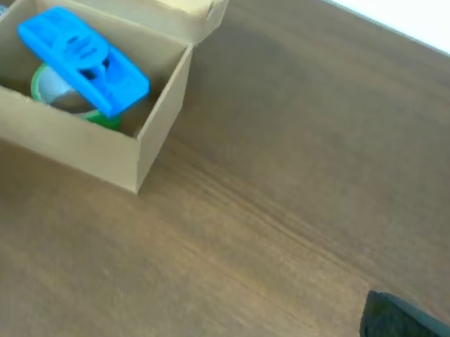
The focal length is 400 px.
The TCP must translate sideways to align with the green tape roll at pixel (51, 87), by 13.2 cm left.
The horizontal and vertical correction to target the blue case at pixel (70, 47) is 10.4 cm left and 1.4 cm up.
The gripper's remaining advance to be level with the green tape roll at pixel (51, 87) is 34.1 cm.
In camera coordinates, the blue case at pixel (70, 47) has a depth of 39.1 cm.
